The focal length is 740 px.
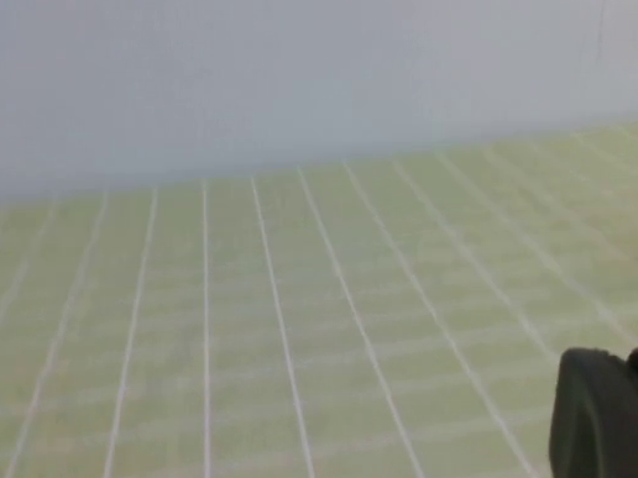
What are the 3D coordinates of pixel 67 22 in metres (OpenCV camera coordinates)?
(-0.227, -0.196, 0.686)

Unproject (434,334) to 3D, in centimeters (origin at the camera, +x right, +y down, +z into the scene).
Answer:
(7.1, 5.9, 45.9)

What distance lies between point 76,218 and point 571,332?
1.508 ft

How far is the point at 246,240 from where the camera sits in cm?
61.5

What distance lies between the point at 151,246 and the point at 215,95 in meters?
0.195

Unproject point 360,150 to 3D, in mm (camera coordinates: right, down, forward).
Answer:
(44, -95, 795)

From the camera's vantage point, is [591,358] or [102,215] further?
[102,215]

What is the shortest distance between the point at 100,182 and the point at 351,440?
1.579 feet

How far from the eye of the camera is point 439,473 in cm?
34.8

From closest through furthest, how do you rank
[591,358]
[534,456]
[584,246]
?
[591,358] < [534,456] < [584,246]

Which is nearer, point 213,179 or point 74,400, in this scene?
point 74,400

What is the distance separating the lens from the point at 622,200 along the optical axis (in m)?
0.625

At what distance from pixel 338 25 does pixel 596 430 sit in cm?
68.8

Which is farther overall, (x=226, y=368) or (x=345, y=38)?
(x=345, y=38)

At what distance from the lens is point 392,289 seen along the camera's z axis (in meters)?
0.515

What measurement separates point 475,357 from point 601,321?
87mm

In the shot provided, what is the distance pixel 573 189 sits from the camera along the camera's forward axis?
658 mm

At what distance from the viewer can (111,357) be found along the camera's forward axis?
1.527ft

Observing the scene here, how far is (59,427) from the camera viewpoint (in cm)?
40.5

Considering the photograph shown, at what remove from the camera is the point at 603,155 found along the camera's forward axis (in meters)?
0.734

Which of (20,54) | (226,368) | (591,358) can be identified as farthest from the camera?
(20,54)

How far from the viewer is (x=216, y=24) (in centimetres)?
71.2
